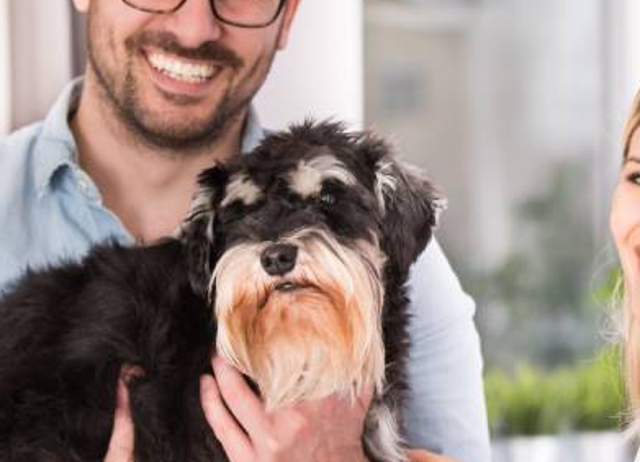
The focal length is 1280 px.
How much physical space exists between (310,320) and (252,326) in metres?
0.09

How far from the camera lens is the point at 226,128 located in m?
2.20

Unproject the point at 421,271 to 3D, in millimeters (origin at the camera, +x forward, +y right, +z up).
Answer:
(2251, 179, -71)

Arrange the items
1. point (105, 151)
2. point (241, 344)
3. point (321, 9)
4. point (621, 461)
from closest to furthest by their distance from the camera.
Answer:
1. point (241, 344)
2. point (105, 151)
3. point (321, 9)
4. point (621, 461)

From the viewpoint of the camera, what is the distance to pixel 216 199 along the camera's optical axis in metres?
1.92

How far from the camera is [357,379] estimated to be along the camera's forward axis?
1938mm

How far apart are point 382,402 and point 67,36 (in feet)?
3.99

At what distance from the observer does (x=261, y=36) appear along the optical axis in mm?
2169

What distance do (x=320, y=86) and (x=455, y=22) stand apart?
146cm

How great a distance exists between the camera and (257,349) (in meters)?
1.87

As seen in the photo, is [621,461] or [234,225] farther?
[621,461]

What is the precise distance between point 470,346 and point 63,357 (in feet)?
2.48

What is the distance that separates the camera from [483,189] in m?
4.65

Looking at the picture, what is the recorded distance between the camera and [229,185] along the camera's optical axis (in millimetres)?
1911

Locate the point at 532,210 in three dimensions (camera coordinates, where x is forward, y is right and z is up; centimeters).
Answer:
(468, 79, 8)

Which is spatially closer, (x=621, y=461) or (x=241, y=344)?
(x=241, y=344)

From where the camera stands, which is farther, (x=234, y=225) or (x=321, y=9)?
(x=321, y=9)

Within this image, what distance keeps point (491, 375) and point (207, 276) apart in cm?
266

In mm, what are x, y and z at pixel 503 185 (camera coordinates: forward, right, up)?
(4667, 674, 166)

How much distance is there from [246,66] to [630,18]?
2.55 m

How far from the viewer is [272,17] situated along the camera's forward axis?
2.18 m

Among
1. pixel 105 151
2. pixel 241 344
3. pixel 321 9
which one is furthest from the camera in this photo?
pixel 321 9

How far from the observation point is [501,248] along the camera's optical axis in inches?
183
